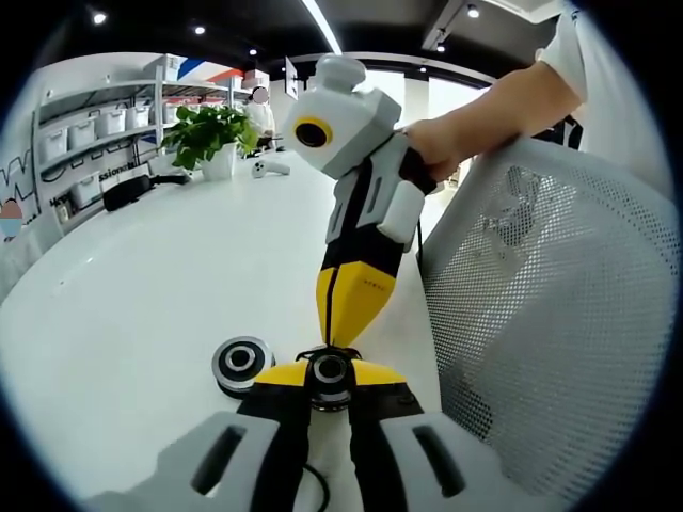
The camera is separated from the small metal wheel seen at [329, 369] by 4.9in.
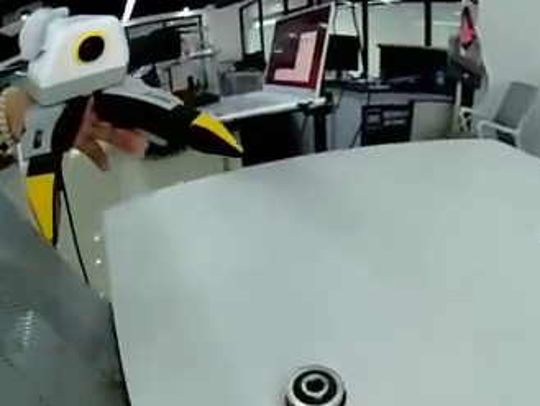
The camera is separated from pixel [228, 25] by 177.3in.
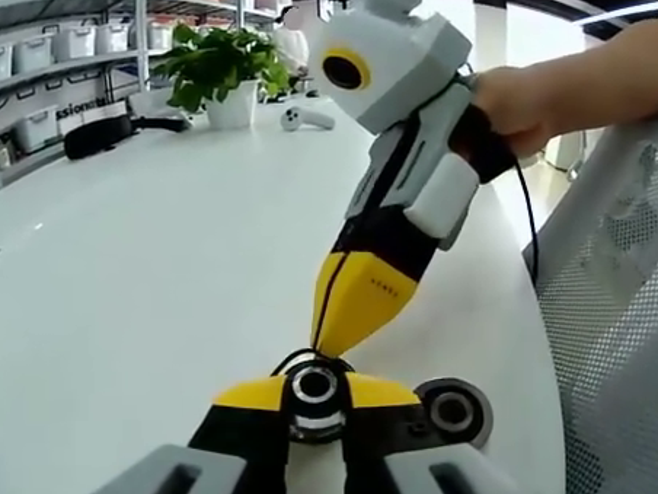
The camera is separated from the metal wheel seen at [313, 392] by 4.8in.
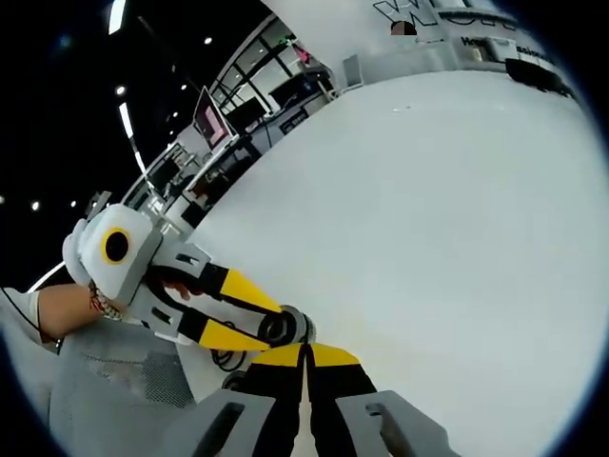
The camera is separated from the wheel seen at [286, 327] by 5.1in.
